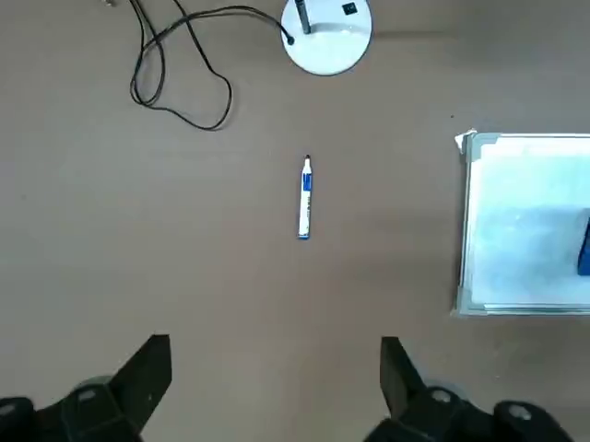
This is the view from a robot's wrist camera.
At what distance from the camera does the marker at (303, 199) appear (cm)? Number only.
58

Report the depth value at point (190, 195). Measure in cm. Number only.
59

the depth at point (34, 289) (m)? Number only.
0.62

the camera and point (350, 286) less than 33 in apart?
yes

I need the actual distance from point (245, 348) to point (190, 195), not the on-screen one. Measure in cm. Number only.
28

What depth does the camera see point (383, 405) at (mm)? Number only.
627

